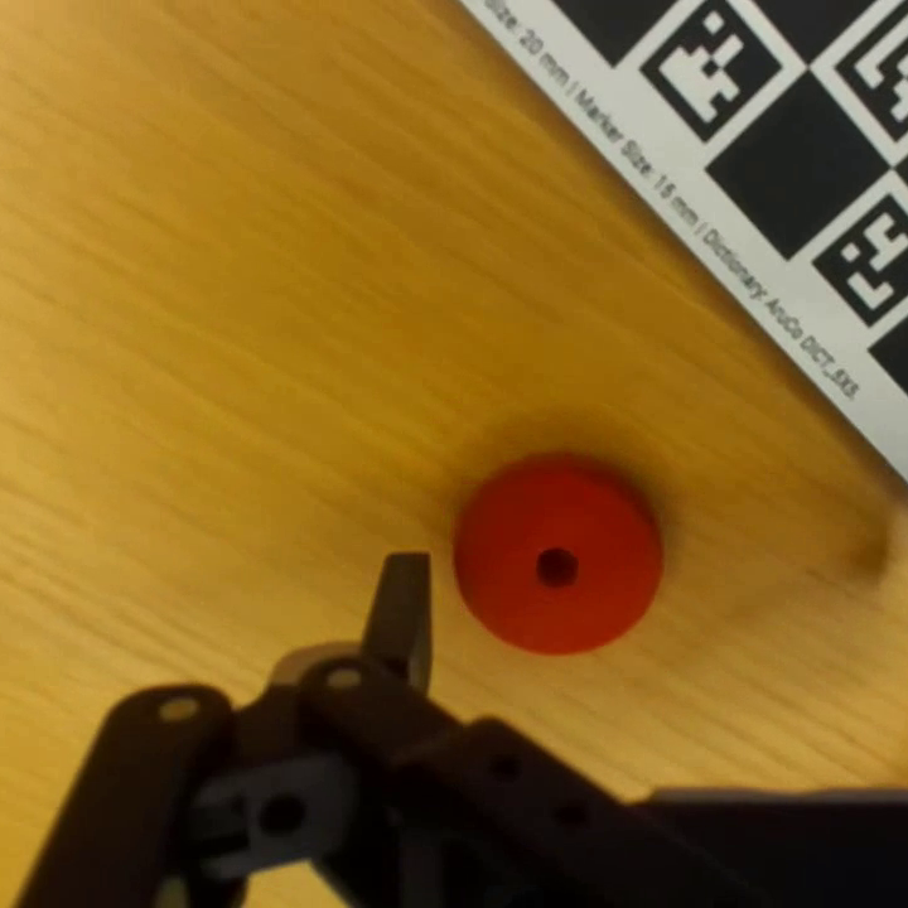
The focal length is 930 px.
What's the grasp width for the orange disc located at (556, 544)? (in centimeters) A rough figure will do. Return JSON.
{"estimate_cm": 4}
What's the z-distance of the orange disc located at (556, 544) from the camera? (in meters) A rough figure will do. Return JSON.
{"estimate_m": 0.16}
